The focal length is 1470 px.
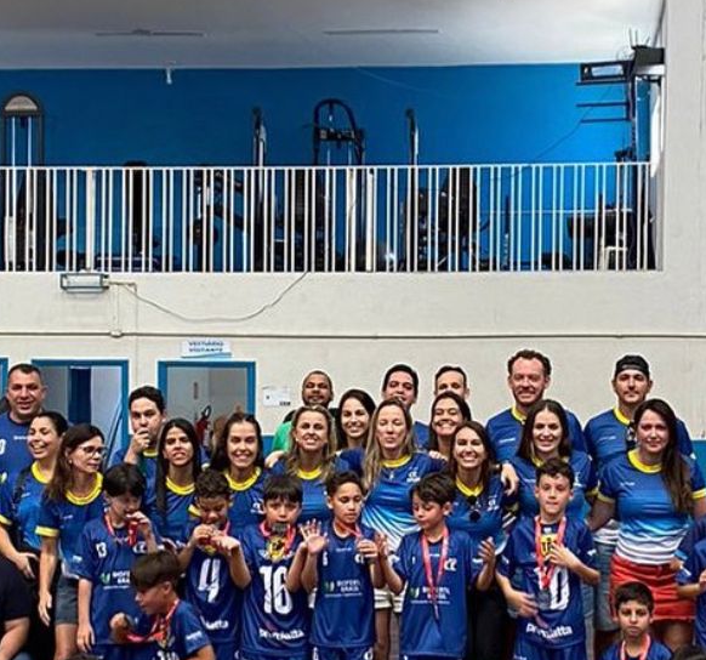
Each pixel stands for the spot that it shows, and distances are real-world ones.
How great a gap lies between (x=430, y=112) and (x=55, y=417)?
9.70 metres

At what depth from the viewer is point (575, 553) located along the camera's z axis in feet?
21.1

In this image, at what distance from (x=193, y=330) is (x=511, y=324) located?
9.21 ft

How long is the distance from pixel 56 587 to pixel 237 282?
19.8ft

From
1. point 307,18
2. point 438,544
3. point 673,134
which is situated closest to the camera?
point 438,544

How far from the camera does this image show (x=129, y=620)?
21.9 ft

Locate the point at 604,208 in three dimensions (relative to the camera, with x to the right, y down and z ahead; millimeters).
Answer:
(2212, -1072, 12795)

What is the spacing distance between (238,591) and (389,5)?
26.9 ft

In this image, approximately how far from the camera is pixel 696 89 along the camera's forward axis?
11901 millimetres

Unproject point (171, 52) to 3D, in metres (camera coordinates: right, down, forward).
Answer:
(-1.94, -2.99, 16.23)

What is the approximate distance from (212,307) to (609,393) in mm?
3548

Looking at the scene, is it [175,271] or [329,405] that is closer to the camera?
[329,405]

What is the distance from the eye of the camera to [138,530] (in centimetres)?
684

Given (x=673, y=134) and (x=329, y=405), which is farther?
(x=673, y=134)

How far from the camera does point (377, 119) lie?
16.6 meters

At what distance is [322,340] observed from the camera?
12835mm

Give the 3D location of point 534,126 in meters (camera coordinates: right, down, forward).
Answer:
(2.02, -2.26, 16.28)

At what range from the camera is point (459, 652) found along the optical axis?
6507 millimetres

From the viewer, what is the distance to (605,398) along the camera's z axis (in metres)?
12.2

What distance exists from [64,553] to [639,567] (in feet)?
9.01

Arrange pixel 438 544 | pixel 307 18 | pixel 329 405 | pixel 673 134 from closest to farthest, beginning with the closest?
pixel 438 544 → pixel 329 405 → pixel 673 134 → pixel 307 18

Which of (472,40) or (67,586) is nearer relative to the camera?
(67,586)

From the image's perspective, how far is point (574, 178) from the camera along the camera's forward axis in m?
14.5
